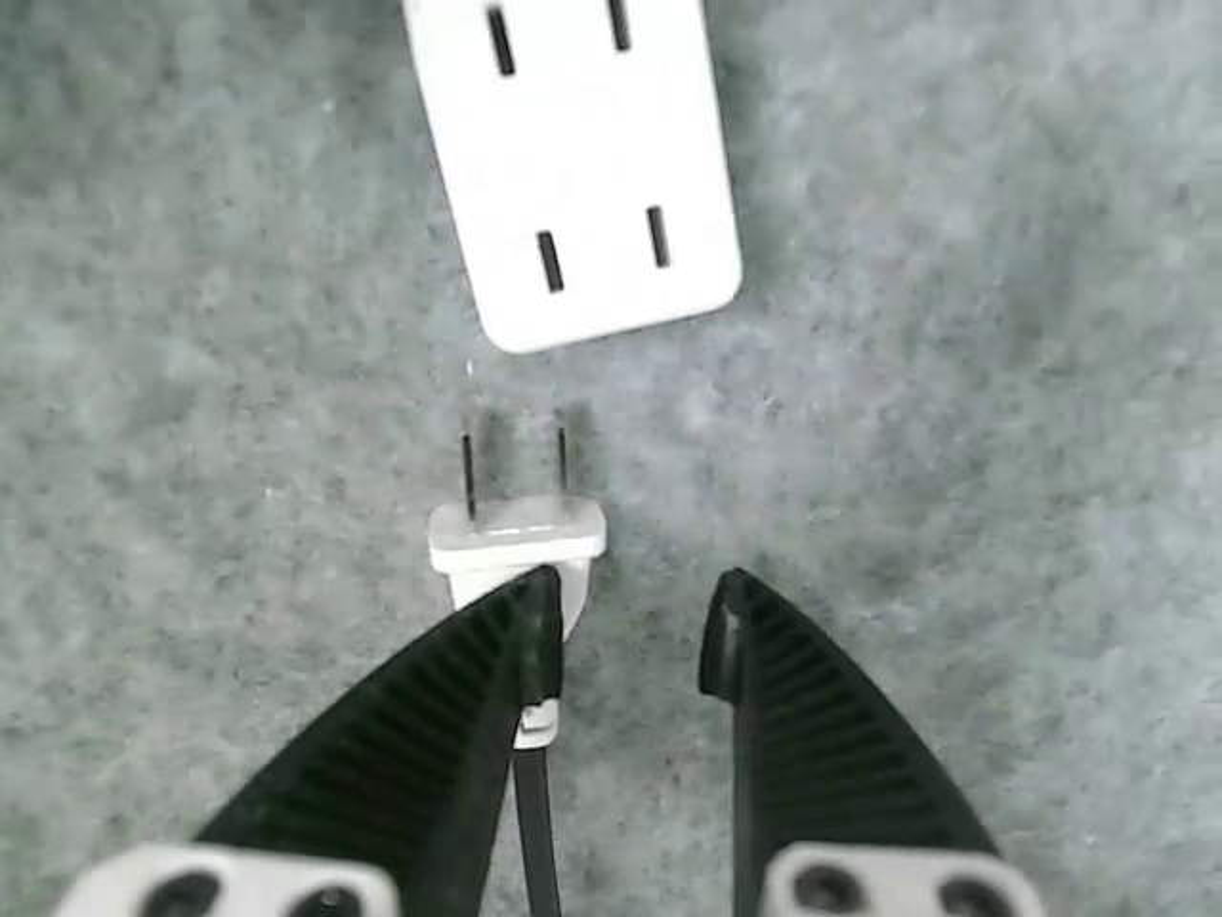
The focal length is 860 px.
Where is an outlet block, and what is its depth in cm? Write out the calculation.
Position in the image: (575, 161)
Endpoints: (443, 180), (722, 136)
Span in the image = sqrt((722 - 443)**2 + (180 - 136)**2) = 282 px
Real span ~ 3.1 cm
Distance from the camera = focal length * real span / span in the image = 860 * 3.1 / 282 = 9.5 cm
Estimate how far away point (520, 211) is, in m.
0.094
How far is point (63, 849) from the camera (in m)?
0.138
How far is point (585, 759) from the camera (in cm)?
14.2
